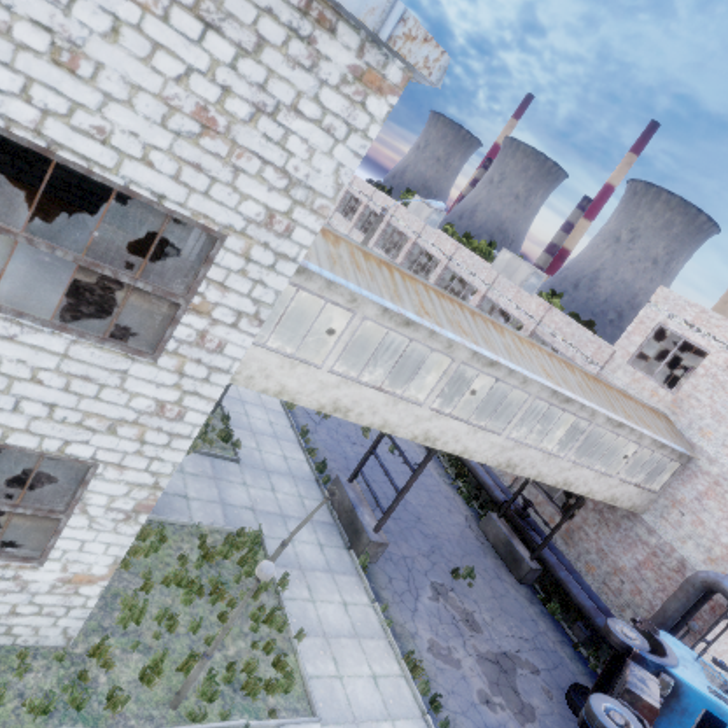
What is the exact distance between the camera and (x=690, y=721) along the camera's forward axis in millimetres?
15361

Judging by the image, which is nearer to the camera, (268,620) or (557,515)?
(268,620)

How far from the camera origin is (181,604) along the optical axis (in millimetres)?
12337

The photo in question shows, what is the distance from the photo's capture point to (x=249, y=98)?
21.7 feet

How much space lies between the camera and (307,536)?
1678 cm

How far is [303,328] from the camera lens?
15.9 metres

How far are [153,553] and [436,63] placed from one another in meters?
11.6

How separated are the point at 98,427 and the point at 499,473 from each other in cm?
2269

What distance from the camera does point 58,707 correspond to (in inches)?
370

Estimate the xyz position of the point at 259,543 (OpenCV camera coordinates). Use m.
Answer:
(-2.77, 4.73, 15.37)

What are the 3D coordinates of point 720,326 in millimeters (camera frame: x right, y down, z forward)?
(13995, -1547, 21747)

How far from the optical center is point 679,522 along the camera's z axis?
826 inches

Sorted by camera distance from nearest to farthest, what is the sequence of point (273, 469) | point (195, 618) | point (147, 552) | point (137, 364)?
point (137, 364) < point (195, 618) < point (147, 552) < point (273, 469)

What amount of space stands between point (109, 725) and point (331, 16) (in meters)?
11.2

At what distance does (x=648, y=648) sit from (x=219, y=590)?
12182 millimetres

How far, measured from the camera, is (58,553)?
29.9ft

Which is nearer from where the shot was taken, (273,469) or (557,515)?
(273,469)

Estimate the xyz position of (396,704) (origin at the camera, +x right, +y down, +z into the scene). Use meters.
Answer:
(0.76, 7.75, 13.41)

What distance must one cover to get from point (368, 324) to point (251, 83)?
105 ft

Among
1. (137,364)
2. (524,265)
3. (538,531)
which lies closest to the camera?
(137,364)

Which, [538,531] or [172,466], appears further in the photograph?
[538,531]

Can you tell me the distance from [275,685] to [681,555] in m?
16.0

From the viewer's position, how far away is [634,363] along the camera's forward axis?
84.6ft
